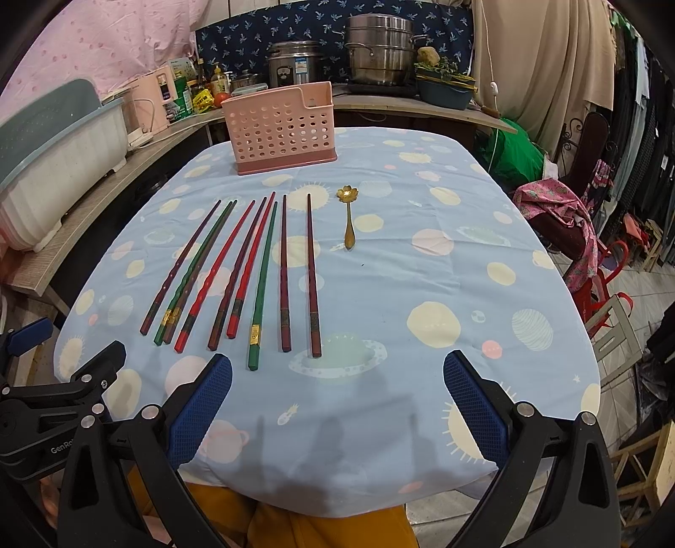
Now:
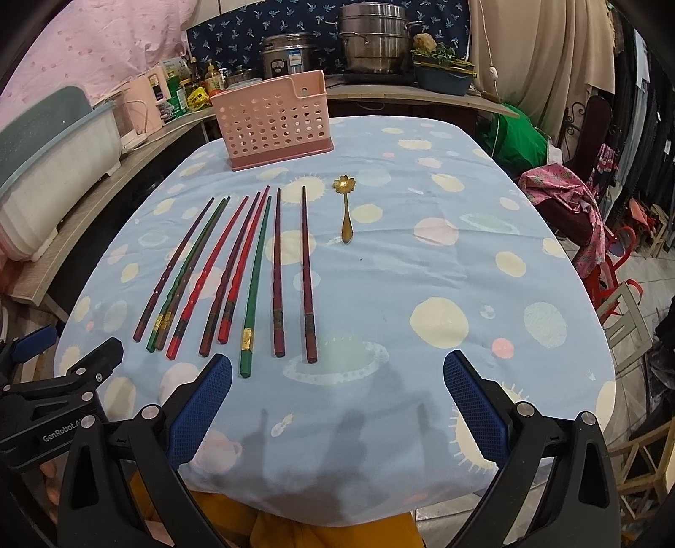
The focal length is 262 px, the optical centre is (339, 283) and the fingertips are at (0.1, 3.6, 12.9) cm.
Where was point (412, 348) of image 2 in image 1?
[409, 347]
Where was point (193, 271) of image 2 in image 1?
[201, 269]
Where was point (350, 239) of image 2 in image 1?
[353, 246]
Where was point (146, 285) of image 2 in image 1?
[152, 281]
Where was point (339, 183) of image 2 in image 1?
[343, 192]
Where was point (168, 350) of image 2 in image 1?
[177, 344]
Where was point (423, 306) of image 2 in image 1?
[419, 309]
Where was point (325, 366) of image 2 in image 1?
[328, 361]
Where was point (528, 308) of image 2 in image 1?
[516, 314]
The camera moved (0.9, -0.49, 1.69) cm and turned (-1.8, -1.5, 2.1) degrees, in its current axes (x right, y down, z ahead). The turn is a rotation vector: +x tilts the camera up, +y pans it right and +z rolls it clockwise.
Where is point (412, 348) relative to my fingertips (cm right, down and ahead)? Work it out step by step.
Same point in image 1: (409, 347)
Lens distortion: small
Corrected for the turn = (409, 347) rotated by (1.8, 1.5, -2.1) degrees = (418, 336)
Shift in y = 336 − 348 = -12 px
Pixels from centre = 336 − 283 = 53 px
Depth = (focal length × move down − pixels from centre × move ahead) ÷ shift = (262 × (-0.49) − 53 × 1.69) ÷ (-12) = (-128.38 − 89.57) ÷ (-12) = -217.95 ÷ (-12) = 18.2 cm
Right of the camera ≈ 5.3 cm
Down from the camera ≈ 4.7 cm
From the fingertips = (right, down, depth) − fingertips = (5.3, 4.7, 18.2) − (0.1, 3.6, 12.9) = (5.2, 1.1, 5.3) cm
If I closed now, would that point be between the fingertips? no
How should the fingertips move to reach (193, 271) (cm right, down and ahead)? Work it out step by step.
Same point in image 1: (201, 269)
Lens distortion: too large to triangulate
Estimated depth ≈ 25.9 cm
Right of the camera ≈ -16.2 cm
Down from the camera ≈ -1.4 cm
From the fingertips = (right, down, depth) − fingertips = (-16.2, -1.4, 25.9) − (0.1, 3.6, 12.9) = (-16.3, -5.0, 13.0) cm
If I closed now, would that point be between the fingertips? no
